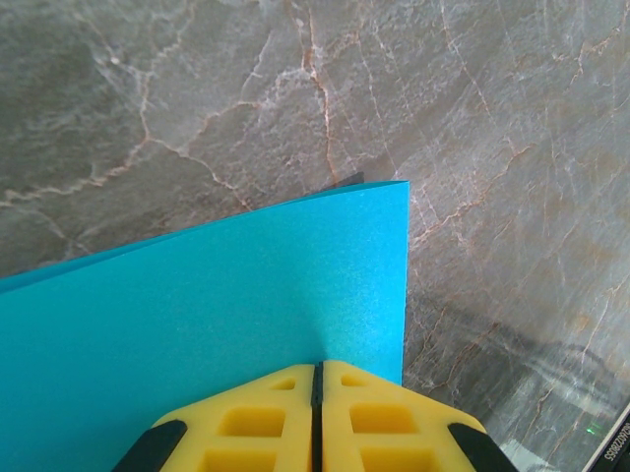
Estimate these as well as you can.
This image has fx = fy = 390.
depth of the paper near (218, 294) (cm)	7
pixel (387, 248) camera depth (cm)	9
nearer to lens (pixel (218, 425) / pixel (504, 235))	pixel (218, 425)
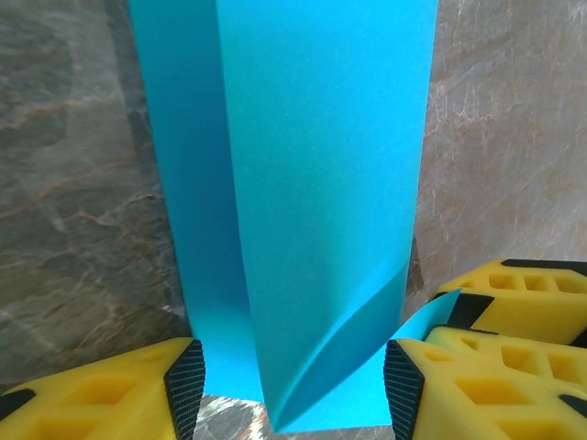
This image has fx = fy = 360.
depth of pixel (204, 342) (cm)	10
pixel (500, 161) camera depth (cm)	19
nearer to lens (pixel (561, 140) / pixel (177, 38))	pixel (177, 38)
